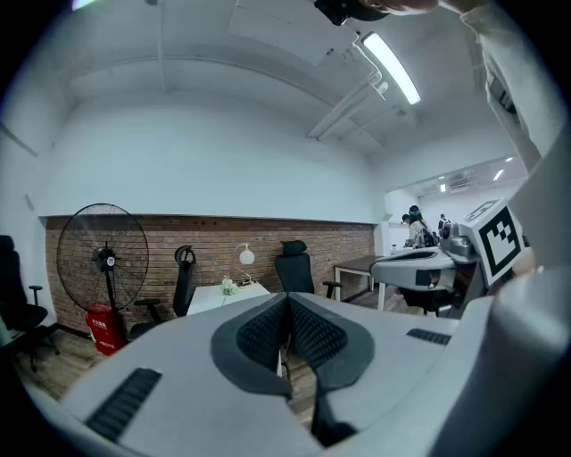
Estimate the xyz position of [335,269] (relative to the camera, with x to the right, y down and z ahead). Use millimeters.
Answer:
(738, 622, 1925)

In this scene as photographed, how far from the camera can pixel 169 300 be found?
0.961 m

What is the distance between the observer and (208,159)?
115.1 cm

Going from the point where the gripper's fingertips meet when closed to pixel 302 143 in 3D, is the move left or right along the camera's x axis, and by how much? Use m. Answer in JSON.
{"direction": "right", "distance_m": 0.218}

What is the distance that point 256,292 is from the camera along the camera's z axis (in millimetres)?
1037

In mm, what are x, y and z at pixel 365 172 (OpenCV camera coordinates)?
(1647, -1171, 2488)

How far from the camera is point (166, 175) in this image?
954 millimetres

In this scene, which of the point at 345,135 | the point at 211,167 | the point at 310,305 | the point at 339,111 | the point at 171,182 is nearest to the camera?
the point at 310,305

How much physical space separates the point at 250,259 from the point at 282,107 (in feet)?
6.962

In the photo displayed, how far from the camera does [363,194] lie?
7.692ft

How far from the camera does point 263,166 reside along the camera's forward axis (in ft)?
4.693

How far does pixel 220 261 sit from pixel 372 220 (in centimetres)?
267.6

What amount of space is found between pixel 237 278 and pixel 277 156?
1473mm

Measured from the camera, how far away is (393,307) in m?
1.598

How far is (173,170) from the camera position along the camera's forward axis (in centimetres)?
98.8

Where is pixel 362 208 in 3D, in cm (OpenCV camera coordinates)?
(138.6, -36.4, 227.0)

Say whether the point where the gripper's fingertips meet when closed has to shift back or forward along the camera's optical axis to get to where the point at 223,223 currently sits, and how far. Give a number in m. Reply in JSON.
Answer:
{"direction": "forward", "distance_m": 1.198}

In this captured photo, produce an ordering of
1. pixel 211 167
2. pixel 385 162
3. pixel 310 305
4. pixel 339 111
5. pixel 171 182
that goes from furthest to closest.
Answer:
pixel 385 162 → pixel 339 111 → pixel 211 167 → pixel 171 182 → pixel 310 305

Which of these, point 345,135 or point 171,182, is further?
point 345,135

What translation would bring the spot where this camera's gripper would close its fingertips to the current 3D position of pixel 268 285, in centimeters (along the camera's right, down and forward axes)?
(-21.6, 60.1, 135.3)

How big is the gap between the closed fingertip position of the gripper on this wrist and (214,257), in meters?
1.362

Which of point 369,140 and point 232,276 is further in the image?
point 369,140

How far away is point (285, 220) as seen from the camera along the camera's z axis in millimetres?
1642

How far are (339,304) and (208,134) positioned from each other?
1751 mm

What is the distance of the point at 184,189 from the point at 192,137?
589 mm

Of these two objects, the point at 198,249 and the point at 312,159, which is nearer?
the point at 198,249

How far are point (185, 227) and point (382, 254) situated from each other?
130.89 inches
